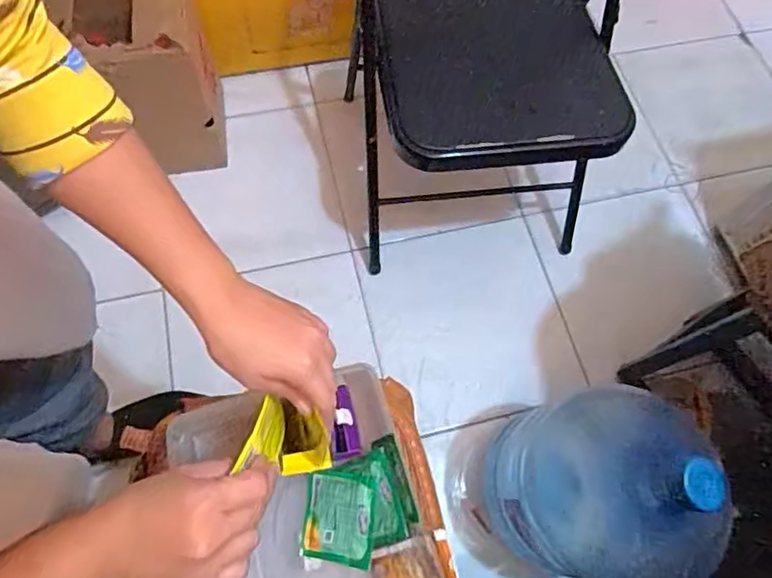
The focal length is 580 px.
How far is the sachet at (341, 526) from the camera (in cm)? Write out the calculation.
Edges: (331, 470), (331, 564)
Physical size: about 8.5 cm
Size in the image = 564 - 470 = 94 px
Depth = focal length * physical size / size in the image = 580 * 8.5 / 94 = 52.4 cm
